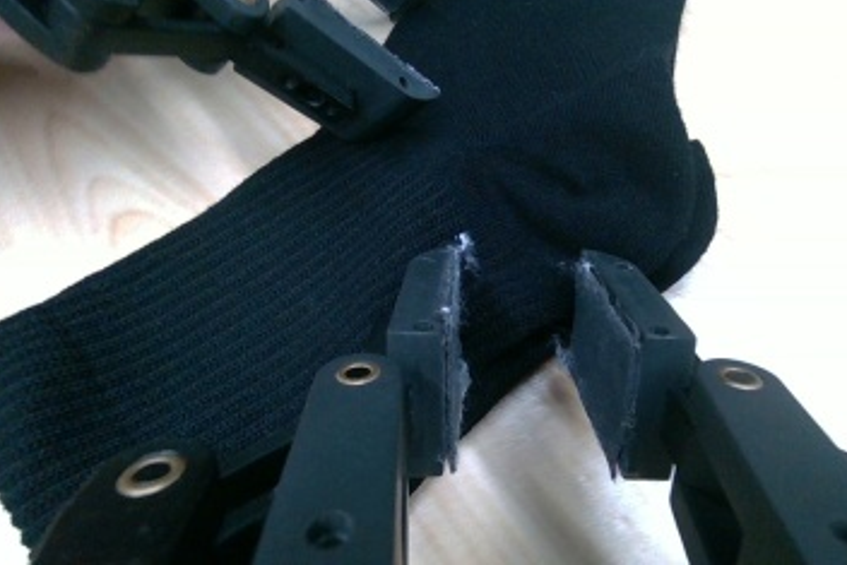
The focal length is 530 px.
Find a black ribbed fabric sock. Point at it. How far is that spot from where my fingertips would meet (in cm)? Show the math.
Where the fingertips would meet: at (516, 306), depth ≈ 11.2 cm
Black ribbed fabric sock: at (549, 162), depth ≈ 11.7 cm
Forward = object depth - fingertip depth = 11.7 - 11.2 = 0.5 cm
Right of the fingertips ≈ 0.8 cm
Down from the fingertips ≈ -3.2 cm
Distance = √(forward² + right² + down²) = √(0.5² + 0.8² + (-3.2)²) = 3.3 cm
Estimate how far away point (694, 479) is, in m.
0.07
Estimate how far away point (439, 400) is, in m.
0.07
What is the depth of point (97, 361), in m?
0.10
